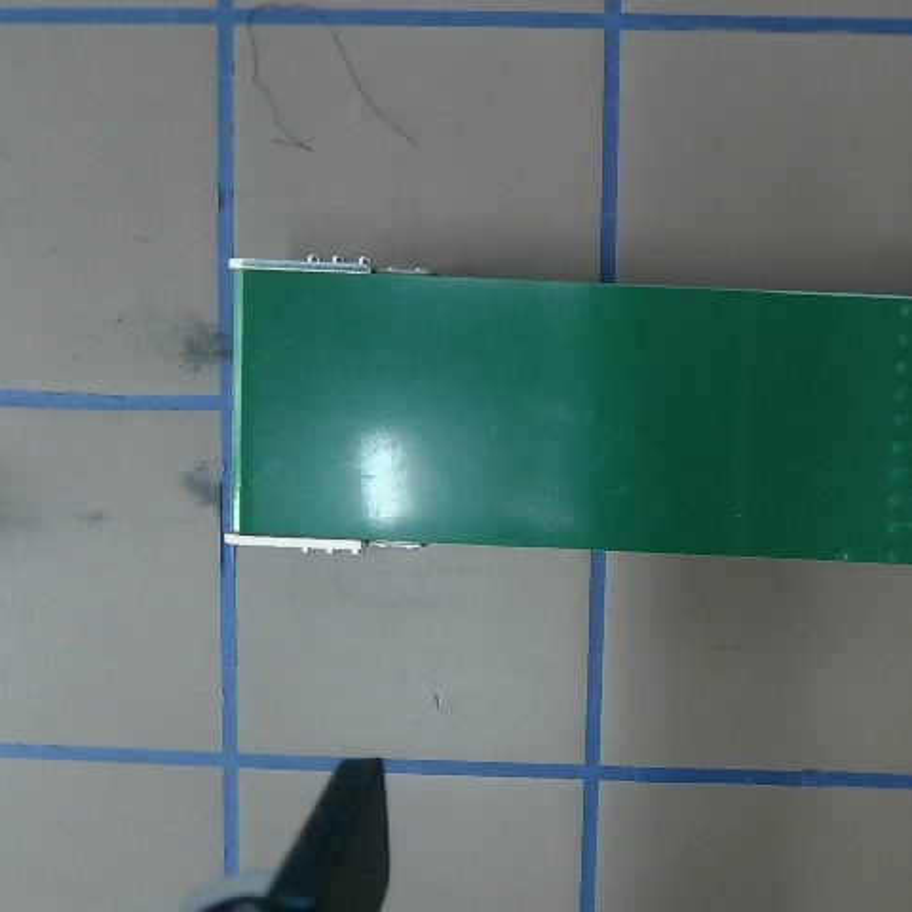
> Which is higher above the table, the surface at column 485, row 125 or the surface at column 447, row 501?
the surface at column 447, row 501
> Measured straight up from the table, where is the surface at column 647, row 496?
6.7 cm
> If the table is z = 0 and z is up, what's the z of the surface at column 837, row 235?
0.0 cm
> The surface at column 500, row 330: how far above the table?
6.7 cm
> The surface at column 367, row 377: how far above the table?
6.7 cm
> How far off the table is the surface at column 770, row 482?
6.7 cm
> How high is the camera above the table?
55.9 cm
